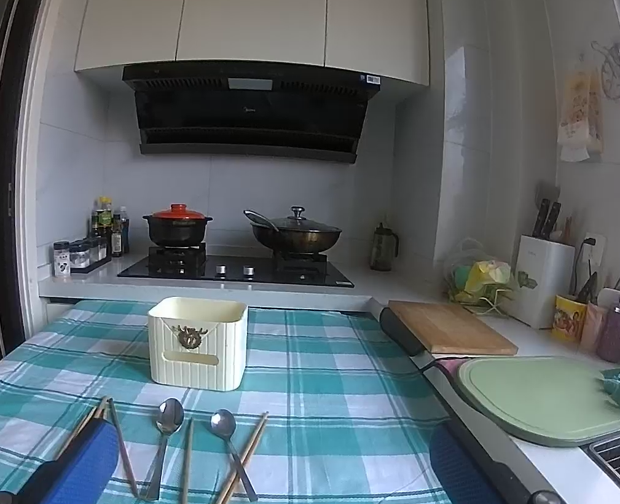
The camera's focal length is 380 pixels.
[request] camera to the spot at pixel [103, 503] longer than camera to the spot at pixel [421, 66]?
A) Yes B) No
[reply] B
[request] Give me the direct distance from the spot at pixel [103, 503] to the spot at pixel [339, 27].
A) 141.4 cm B) 307.8 cm
[reply] A
[request] Kindly provide the distance between the spot at pixel [121, 23] and the spot at pixel [582, 386].
A) 165.4 cm B) 250.9 cm
[reply] A
